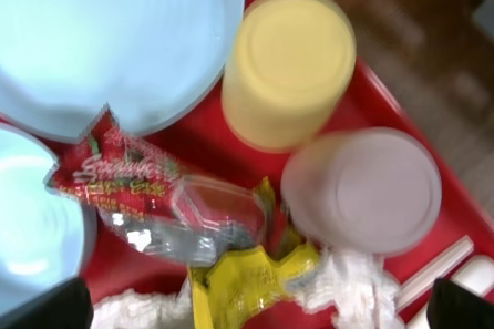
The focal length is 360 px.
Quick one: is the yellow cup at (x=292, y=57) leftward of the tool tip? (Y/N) N.
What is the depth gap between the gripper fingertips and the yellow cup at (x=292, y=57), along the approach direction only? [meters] 0.09 m.
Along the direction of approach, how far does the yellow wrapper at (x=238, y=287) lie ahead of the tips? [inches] 3 in.
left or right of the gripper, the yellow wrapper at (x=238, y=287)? Left.
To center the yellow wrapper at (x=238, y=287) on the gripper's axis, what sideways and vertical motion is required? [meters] 0.01 m left, then 0.07 m down.
